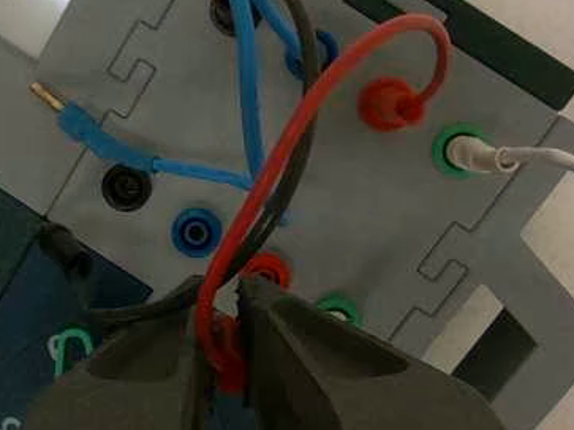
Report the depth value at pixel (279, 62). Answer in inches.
7.0
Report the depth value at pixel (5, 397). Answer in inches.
7.8
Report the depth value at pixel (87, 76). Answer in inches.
7.0
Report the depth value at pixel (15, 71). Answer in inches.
7.0
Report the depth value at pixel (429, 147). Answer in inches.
7.2
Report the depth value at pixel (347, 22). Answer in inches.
6.9
